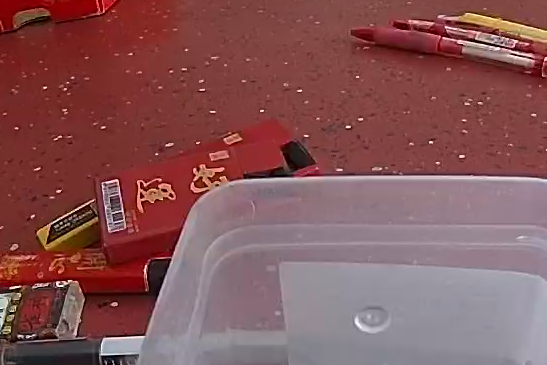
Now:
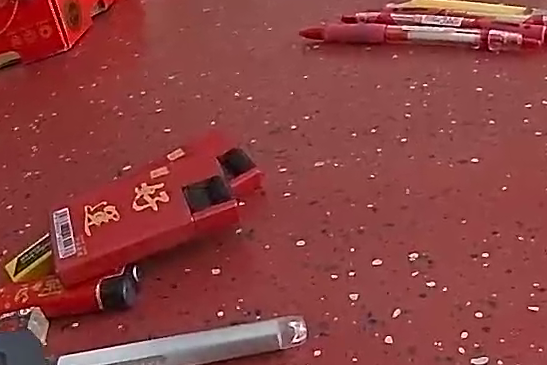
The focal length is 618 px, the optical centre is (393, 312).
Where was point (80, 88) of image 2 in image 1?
[115, 56]
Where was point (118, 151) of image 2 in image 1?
[158, 126]
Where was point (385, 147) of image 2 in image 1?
[443, 161]
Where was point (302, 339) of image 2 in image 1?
hidden
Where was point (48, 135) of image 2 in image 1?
[80, 100]
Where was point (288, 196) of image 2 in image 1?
hidden
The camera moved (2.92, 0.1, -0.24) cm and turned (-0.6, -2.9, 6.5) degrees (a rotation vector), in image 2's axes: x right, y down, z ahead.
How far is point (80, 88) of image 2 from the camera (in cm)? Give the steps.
Same point in image 1: (115, 56)
Lens distortion: too large to triangulate
Depth by eye ≈ 34.9 cm
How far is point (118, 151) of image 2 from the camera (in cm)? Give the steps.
Same point in image 1: (158, 126)
Lens distortion: too large to triangulate
Depth by eye ≈ 27.9 cm
